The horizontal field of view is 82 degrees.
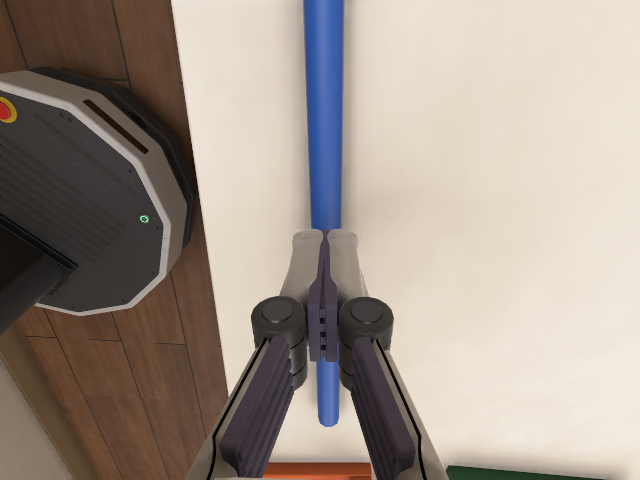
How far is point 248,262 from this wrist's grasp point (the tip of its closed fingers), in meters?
0.090

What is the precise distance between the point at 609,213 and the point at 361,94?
0.471ft

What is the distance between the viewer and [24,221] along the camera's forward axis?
79.8 cm

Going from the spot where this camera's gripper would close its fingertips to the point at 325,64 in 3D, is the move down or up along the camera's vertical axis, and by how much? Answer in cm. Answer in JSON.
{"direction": "up", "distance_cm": 8.2}

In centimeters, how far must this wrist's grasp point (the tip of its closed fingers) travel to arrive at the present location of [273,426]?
5.8

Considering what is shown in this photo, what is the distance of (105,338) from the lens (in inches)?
52.99

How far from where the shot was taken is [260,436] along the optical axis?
0.265 feet

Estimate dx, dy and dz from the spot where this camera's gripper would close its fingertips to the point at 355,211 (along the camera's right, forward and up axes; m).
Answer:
(0.017, 0.059, 0.028)

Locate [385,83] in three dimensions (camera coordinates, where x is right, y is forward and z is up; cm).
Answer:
(2.9, 16.1, 6.9)

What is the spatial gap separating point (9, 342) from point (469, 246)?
166.3 centimetres

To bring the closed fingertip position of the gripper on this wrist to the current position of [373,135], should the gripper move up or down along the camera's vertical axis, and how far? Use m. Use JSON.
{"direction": "up", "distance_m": 0.063}

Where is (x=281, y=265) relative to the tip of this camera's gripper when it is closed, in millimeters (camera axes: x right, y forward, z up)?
(-24, 79, -2)

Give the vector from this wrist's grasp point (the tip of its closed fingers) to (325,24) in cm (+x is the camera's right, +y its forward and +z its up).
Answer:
(0.0, 0.2, 9.4)

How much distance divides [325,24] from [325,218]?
0.270ft

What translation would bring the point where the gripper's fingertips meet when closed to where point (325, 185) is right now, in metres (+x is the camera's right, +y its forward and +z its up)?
(0.001, 0.035, 0.039)

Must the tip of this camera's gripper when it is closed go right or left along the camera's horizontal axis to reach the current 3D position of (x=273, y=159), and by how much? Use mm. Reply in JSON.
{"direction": "left", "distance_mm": 25}

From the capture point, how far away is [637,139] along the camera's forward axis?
17.0cm

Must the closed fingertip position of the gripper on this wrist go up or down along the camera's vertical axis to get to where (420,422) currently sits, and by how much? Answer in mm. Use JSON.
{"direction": "down", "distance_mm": 27}

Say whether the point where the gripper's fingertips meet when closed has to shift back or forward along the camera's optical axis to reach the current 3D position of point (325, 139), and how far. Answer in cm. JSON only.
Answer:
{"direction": "forward", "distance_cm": 2.4}

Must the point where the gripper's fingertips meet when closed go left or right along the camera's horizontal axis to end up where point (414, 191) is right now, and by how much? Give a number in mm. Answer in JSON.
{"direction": "right", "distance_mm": 46}
